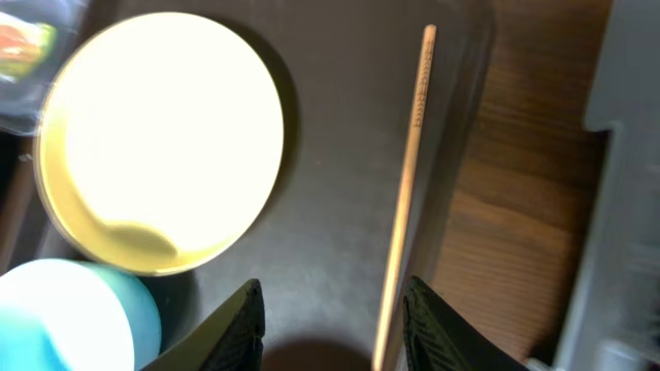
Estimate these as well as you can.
what sideways move puts the gripper in line with the wooden chopstick @ (405, 186)?
A: 5.2 centimetres right B: 5.2 centimetres left
-> A
How far should I advance the hand so its fingertips are level with the wooden chopstick @ (405, 186)?
A: 7.0 centimetres B: 13.1 centimetres
-> B
